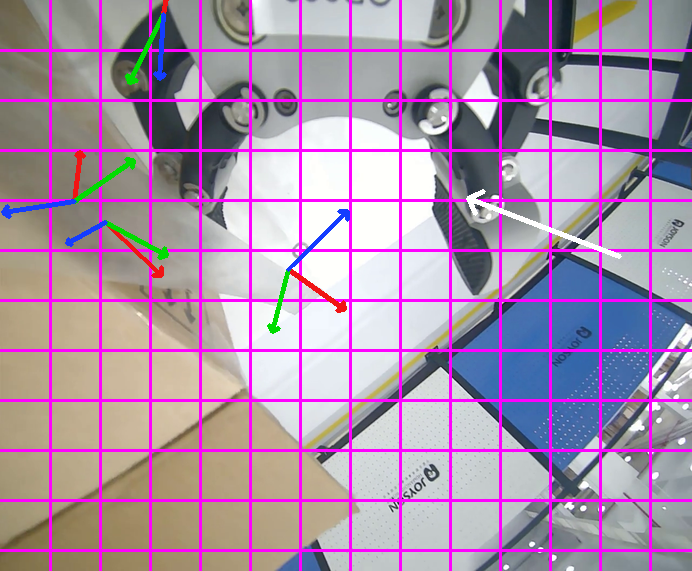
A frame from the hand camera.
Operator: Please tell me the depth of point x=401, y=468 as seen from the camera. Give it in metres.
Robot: 1.7 m.
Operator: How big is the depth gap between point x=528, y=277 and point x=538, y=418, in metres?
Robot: 0.6 m.
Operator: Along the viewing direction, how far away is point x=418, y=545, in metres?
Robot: 1.4 m.
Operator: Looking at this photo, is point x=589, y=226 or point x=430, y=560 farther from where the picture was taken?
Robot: Point x=589, y=226.
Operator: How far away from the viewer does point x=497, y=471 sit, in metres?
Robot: 1.5 m.
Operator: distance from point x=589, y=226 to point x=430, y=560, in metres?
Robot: 2.9 m.
